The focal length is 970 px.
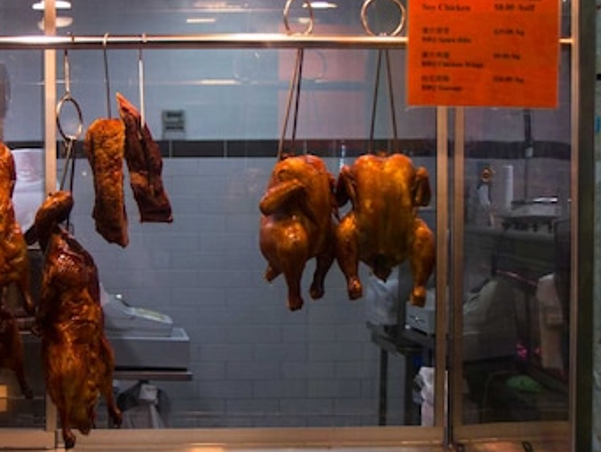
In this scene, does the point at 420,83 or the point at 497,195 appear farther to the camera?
the point at 497,195

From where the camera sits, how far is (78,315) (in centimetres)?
258

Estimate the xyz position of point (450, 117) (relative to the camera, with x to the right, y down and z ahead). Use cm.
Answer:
(47, -35, 326)

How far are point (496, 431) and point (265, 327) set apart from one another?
910 mm

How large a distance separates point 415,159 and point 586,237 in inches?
37.9

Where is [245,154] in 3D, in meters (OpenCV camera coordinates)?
(-0.19, -0.24, 3.31)

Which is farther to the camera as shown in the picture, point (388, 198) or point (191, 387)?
point (191, 387)

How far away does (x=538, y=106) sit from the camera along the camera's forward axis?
2.52 metres

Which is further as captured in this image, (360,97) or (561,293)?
(360,97)

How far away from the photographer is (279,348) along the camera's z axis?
3.47 metres

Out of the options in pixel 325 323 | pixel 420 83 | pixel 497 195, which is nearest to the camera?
pixel 420 83

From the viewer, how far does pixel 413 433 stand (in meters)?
3.27

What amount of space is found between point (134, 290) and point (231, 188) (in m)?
0.51

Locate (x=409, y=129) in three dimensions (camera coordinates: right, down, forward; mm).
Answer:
(350, -316, 3286)

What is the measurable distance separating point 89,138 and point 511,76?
1.09 metres

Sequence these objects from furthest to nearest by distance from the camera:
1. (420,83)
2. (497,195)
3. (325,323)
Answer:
(325,323) → (497,195) → (420,83)

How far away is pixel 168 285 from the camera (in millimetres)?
3397

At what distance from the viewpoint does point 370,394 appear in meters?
3.35

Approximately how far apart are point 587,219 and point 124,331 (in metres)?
1.64

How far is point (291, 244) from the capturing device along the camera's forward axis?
2691 mm

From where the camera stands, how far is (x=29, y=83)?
3.10 m

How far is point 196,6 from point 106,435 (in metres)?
1.50

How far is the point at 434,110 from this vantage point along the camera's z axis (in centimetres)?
328
